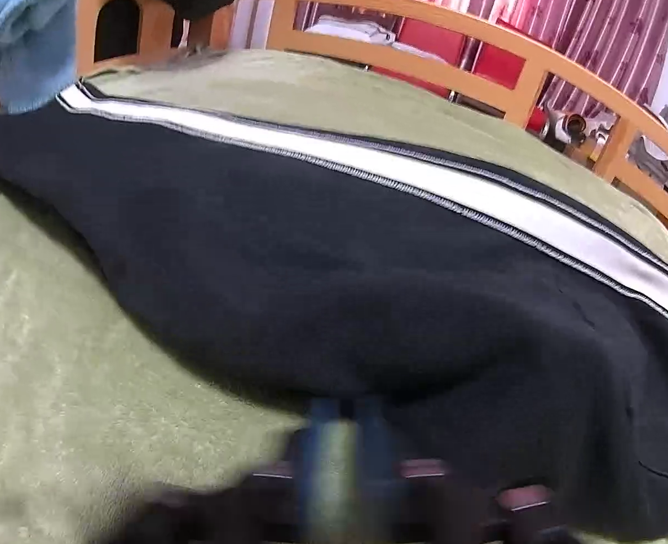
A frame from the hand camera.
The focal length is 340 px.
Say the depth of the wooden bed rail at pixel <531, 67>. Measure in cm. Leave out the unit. 59.0
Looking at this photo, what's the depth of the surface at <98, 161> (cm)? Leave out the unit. 21.1
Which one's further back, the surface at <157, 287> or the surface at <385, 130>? surface at <385, 130>
